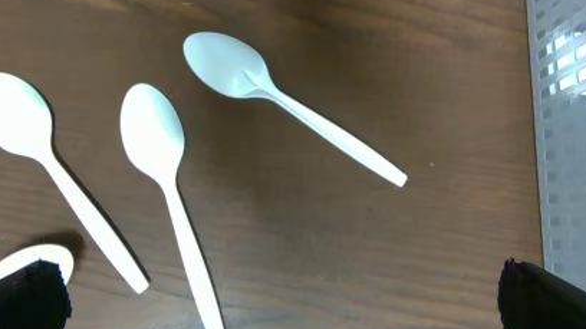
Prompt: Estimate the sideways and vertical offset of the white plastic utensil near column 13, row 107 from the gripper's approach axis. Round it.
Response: It's 0.17 m left and 0.05 m down.

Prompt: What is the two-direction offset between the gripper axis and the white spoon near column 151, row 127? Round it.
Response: Go 0.08 m left and 0.06 m down.

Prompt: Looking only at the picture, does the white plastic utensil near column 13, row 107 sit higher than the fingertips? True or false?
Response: True.

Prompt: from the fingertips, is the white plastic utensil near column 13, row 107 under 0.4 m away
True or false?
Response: true

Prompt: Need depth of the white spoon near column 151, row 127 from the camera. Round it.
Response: It's about 0.29 m away.

